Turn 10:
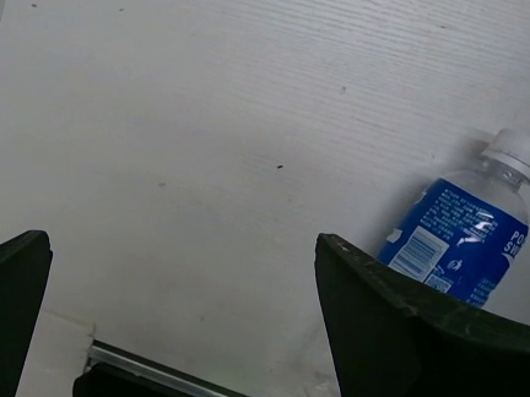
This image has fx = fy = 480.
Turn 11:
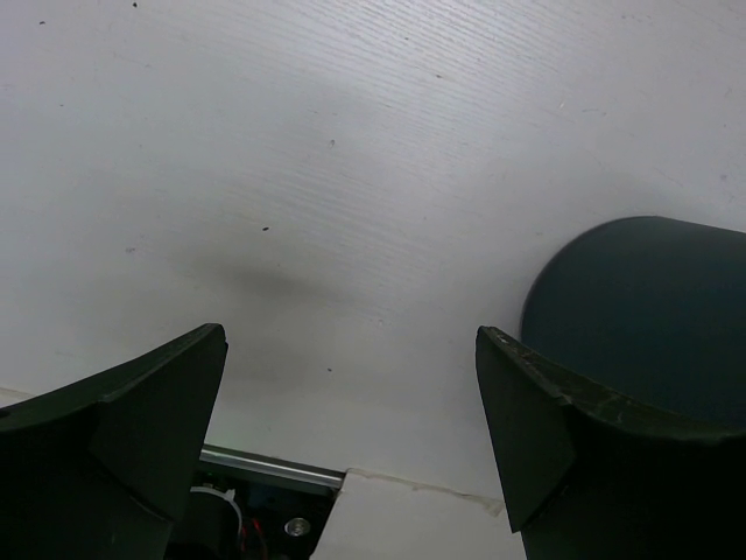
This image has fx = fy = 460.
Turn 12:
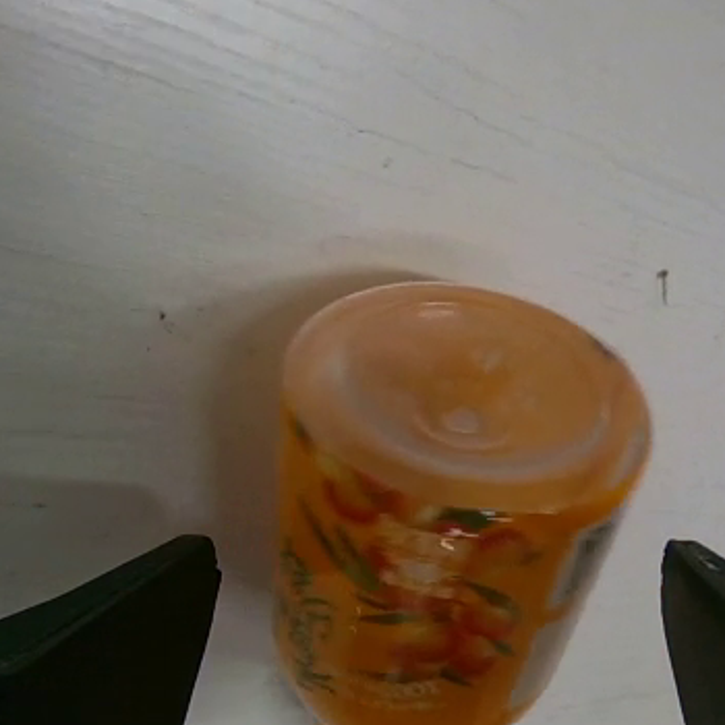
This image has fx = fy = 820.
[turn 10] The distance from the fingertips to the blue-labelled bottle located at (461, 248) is 19.8 centimetres.
